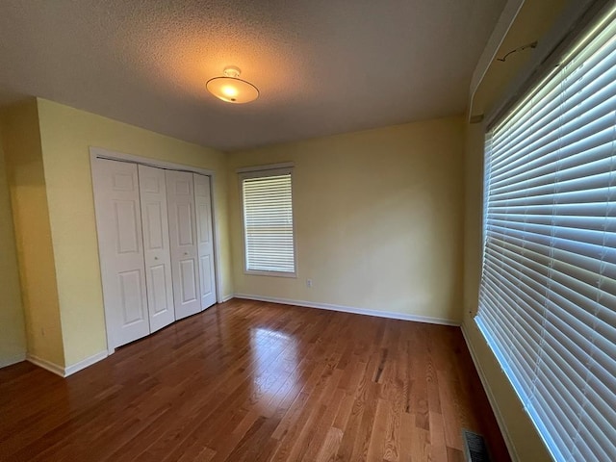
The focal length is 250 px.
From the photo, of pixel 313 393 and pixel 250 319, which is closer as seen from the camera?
pixel 313 393

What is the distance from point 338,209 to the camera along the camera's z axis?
3.58 m

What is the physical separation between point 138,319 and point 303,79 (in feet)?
10.3

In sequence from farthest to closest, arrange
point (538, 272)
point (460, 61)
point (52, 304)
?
1. point (52, 304)
2. point (460, 61)
3. point (538, 272)

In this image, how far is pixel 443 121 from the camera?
299 centimetres

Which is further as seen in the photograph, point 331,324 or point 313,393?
point 331,324

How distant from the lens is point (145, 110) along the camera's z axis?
8.32ft

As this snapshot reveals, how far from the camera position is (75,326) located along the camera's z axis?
2.42 m

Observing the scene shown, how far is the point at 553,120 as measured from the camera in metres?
1.05

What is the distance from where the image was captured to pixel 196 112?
2.61 meters

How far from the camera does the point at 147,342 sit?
2.94m

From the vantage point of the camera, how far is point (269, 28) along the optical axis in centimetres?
149

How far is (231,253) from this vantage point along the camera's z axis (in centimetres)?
442

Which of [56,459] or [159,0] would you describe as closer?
[159,0]

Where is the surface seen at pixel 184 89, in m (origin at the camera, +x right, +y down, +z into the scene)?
(-1.04, -1.19, 2.13)

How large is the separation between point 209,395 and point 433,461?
1.60 metres

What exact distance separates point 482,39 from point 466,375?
99.1 inches

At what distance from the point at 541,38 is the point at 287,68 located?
57.7 inches

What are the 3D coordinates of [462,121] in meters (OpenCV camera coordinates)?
(1.77, -1.25, 2.91)

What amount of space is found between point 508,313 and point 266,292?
132 inches

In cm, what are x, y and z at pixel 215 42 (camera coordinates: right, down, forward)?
(-58, -118, 159)

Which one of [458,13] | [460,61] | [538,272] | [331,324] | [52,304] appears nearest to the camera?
[538,272]

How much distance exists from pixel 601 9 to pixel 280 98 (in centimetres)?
207
